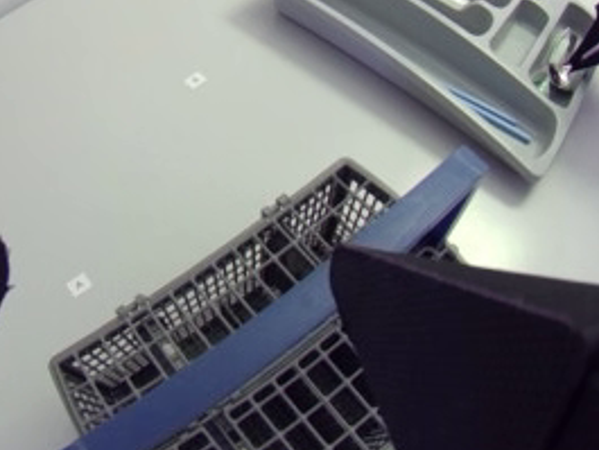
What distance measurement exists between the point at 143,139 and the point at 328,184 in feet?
0.730

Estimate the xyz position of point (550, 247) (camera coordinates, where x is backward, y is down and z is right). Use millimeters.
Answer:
(-435, 30, 233)

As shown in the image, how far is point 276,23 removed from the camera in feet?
1.751

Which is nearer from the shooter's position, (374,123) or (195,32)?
(374,123)

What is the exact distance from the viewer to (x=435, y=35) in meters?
0.499

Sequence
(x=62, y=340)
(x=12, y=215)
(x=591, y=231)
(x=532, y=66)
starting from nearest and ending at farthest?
(x=62, y=340)
(x=12, y=215)
(x=591, y=231)
(x=532, y=66)

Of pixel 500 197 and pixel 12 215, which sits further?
pixel 500 197

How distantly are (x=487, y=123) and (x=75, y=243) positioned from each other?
0.377 meters

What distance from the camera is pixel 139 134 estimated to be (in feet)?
1.506

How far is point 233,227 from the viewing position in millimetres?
426

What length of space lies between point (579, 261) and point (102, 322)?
0.420 metres

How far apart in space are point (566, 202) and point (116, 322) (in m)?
0.413

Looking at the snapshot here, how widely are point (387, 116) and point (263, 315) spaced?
0.353 m

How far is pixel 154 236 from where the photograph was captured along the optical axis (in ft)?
1.367

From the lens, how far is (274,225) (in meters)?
0.298

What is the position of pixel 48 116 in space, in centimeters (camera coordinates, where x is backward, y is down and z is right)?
(-46.0, -10.5, -25.0)

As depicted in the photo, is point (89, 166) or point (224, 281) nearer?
point (224, 281)

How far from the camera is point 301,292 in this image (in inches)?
7.03

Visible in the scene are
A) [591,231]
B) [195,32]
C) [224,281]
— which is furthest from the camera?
[195,32]

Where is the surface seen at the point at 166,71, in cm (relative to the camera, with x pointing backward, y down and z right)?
(-49.5, -15.7, -13.5)

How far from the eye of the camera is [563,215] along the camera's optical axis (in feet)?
1.474

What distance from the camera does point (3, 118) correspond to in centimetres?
45.5

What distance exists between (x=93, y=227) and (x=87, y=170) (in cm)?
6.0
